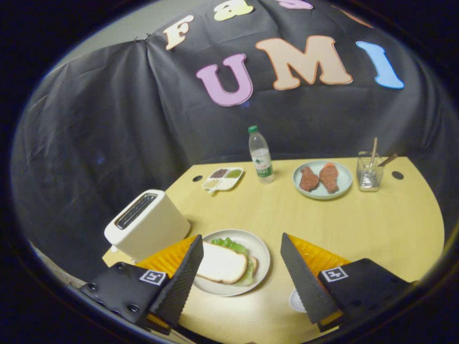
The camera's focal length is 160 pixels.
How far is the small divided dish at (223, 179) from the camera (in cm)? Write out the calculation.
Real size ≈ 16.3 cm
Opposite edges: (203, 182), (241, 177)
Size in the image = √((241 - 203)² + (182 - 177)²) = 38 px
Distance = focal length × real size / size in the image = 160 × 16.3 / 38 = 68.6 cm
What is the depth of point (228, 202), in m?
0.523
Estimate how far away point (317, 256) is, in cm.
9.4
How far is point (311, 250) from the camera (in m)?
0.104
